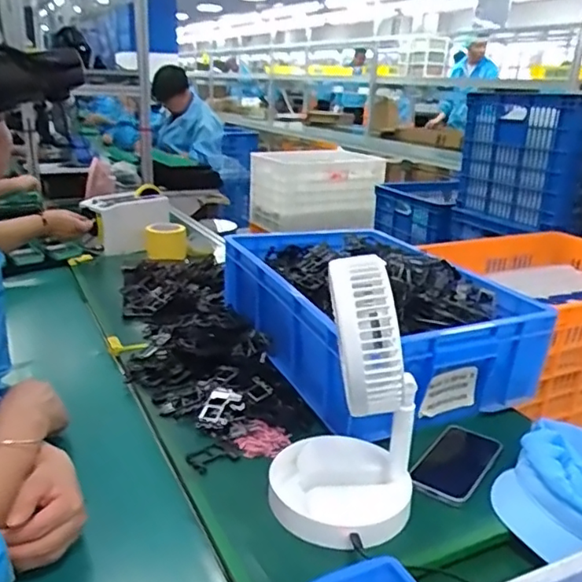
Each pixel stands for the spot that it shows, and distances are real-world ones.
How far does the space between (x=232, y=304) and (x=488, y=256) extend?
829mm

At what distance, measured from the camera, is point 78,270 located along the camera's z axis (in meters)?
1.45

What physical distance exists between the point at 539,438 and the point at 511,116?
1324 mm

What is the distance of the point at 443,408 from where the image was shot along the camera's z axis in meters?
0.82

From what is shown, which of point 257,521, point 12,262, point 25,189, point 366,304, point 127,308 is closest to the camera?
point 366,304

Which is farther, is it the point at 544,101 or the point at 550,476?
the point at 544,101

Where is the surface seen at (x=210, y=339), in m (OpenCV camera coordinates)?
(-0.135, 0.081, 0.977)

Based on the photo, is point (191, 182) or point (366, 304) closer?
point (366, 304)

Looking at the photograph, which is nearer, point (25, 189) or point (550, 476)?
point (550, 476)

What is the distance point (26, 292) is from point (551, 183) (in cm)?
141.4

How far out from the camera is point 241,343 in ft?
3.21

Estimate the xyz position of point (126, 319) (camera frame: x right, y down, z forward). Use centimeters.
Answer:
(-32.7, 5.7, 115.7)

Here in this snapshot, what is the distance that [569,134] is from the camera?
1.55 meters

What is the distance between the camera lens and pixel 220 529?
61.3 cm

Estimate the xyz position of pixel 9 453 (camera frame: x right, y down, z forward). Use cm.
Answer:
(-30.0, 17.3, 61.5)

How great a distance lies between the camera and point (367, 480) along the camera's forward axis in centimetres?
67.7

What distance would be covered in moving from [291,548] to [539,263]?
1256 millimetres

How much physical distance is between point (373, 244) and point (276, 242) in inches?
8.59

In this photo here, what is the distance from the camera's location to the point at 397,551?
0.61m

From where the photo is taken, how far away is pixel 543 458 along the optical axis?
2.252ft

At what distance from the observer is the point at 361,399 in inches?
21.60

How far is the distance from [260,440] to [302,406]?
3.15 inches

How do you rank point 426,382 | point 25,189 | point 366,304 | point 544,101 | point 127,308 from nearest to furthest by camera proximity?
1. point 366,304
2. point 426,382
3. point 127,308
4. point 544,101
5. point 25,189
